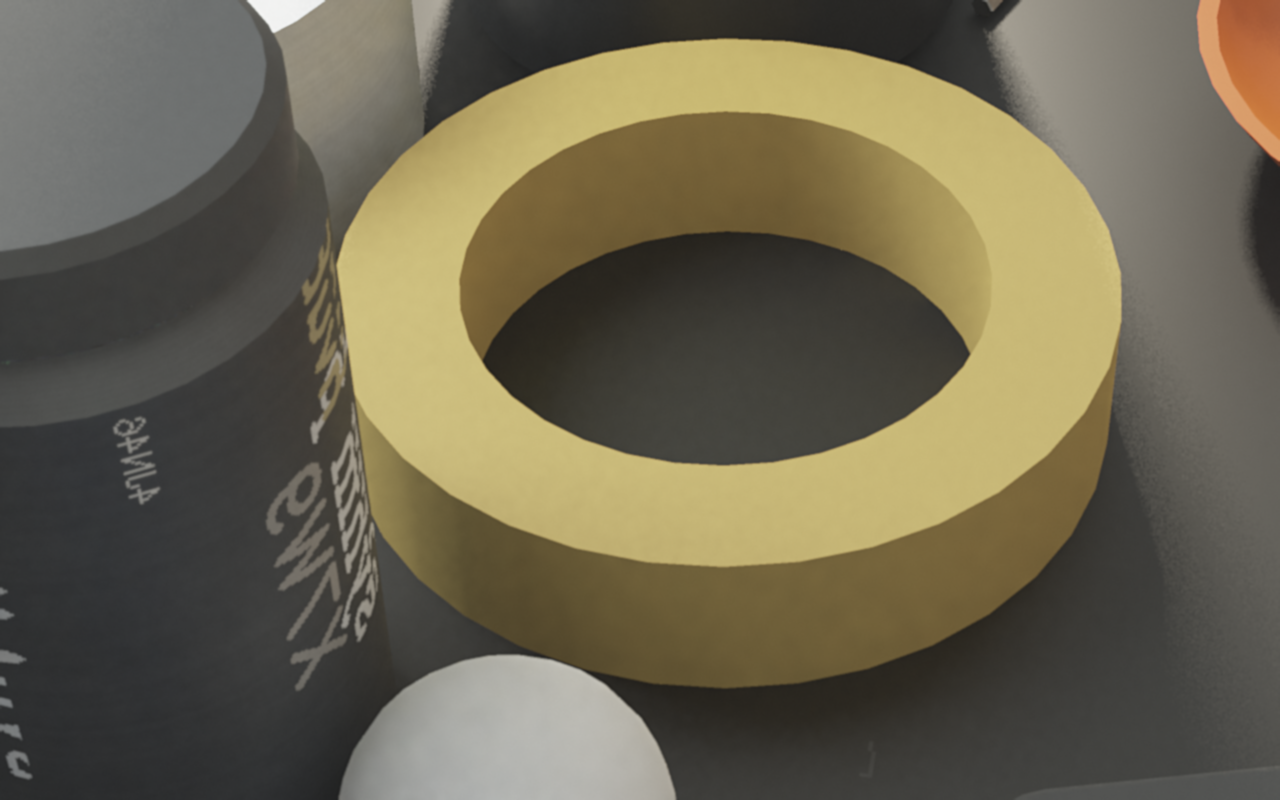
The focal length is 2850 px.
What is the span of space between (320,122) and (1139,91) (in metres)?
0.139

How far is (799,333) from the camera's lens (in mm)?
432

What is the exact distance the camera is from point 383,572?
0.399 m

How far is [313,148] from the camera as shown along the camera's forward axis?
42.9 centimetres

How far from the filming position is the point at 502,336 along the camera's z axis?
0.434 meters

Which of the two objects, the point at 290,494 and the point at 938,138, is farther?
the point at 938,138

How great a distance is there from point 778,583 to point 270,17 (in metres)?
0.116

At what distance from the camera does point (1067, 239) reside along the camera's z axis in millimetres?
409

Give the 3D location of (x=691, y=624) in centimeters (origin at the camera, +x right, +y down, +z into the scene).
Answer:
(0.7, 3.0, 37.4)

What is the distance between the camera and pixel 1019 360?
0.391 metres

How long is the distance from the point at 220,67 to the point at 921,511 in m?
0.117

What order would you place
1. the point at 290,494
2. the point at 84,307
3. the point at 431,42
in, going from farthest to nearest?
1. the point at 431,42
2. the point at 290,494
3. the point at 84,307

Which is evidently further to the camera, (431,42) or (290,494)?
(431,42)

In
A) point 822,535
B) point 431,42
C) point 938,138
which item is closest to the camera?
point 822,535

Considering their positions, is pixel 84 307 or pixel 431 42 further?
pixel 431 42

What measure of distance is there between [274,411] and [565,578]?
73 mm

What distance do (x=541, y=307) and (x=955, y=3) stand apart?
103 millimetres

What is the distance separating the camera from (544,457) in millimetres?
381

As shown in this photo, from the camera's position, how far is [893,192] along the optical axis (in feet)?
1.413

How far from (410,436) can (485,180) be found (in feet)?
0.179

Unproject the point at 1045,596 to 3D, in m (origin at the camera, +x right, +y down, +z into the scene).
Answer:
(0.056, 0.027, 0.392)

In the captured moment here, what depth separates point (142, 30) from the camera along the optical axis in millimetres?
309

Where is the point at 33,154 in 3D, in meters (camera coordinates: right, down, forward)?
(-0.063, -0.025, 0.294)
